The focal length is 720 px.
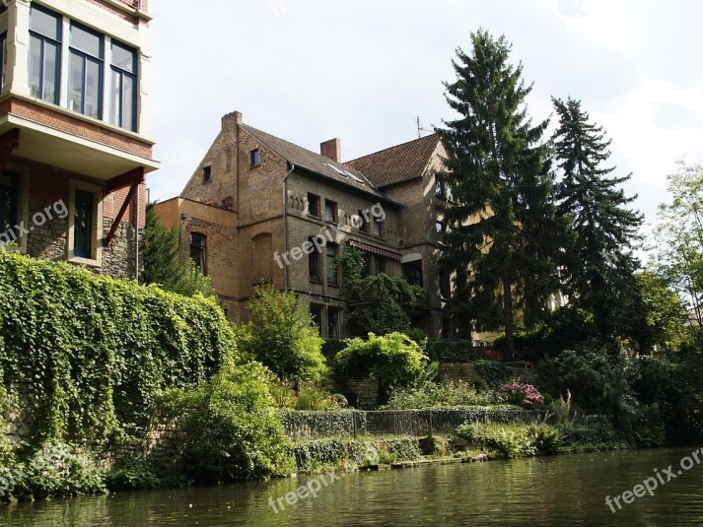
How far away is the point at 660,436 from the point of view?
1282 inches

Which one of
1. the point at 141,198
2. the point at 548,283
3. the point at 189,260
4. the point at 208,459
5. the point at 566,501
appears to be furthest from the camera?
the point at 548,283

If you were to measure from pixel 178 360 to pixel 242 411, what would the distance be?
2.34 metres

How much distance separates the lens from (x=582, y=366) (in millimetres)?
33178

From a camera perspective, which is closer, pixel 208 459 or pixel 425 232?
pixel 208 459

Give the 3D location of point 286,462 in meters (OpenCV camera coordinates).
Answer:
(-1.50, 4.60, 16.70)

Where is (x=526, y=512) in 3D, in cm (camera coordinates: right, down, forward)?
(218, 311, 904)

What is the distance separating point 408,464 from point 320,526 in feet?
40.2

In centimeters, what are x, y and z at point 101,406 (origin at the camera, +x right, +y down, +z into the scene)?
(-498, 284, 1439)

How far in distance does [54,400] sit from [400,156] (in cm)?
3467

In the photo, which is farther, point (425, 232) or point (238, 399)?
point (425, 232)

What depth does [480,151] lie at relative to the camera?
39421 millimetres

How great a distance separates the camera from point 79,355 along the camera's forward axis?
1411 cm

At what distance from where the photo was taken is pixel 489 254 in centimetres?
3764

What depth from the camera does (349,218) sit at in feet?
129

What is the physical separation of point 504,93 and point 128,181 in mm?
26000

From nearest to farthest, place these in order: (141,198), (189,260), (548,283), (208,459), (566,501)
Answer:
(566,501), (208,459), (141,198), (189,260), (548,283)

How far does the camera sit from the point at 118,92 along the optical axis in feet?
64.0

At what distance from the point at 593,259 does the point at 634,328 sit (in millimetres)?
4384

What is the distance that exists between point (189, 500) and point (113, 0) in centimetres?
1437

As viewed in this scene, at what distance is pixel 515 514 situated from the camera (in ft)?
29.1

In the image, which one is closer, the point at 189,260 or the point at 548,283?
the point at 189,260

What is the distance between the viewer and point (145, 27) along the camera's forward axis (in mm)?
20801
